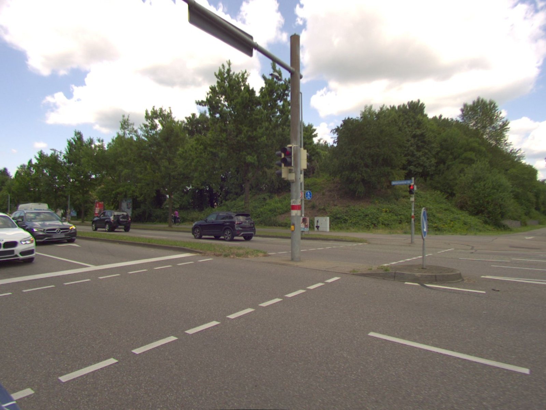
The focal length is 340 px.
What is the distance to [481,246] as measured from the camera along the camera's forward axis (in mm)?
18118

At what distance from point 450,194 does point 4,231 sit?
42927mm

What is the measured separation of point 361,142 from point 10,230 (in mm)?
29694

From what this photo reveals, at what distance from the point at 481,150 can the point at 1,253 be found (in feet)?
160

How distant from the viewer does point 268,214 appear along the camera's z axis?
34.2 meters

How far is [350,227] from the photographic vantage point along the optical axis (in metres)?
29.0

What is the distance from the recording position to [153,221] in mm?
43962

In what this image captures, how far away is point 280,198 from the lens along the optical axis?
122 ft

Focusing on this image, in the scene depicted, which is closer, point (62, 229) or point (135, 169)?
point (62, 229)

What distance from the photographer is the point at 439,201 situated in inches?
1440

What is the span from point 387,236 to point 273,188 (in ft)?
59.0

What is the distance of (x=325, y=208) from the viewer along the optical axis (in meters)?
32.9

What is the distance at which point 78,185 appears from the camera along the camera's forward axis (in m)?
47.4

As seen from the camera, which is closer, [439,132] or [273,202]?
[273,202]

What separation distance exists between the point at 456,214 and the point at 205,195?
28.5m

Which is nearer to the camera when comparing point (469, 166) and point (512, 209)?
point (512, 209)

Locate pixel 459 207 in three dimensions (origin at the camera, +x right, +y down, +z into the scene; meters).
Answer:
(19.81, 0.28, 37.63)

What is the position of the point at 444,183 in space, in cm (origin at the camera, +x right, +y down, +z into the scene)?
(2043, -252, 4203)

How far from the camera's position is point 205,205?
4421 cm

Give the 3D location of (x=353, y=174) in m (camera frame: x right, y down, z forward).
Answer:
(7.29, -2.67, 31.66)

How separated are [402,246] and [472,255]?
4048 mm

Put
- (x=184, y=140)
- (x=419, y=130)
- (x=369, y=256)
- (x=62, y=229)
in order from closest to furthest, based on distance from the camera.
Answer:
(x=369, y=256) → (x=62, y=229) → (x=184, y=140) → (x=419, y=130)

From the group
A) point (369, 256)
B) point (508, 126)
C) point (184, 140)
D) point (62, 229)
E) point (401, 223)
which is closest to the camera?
point (369, 256)
